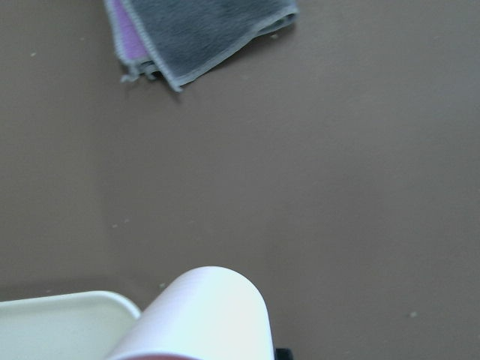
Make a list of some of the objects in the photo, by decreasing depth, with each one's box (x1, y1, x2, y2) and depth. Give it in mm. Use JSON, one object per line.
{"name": "purple cloth", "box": [105, 0, 149, 67], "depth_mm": 251}
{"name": "gray cloth", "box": [122, 0, 298, 91], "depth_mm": 248}
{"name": "white plastic tray", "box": [0, 291, 140, 360], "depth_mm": 241}

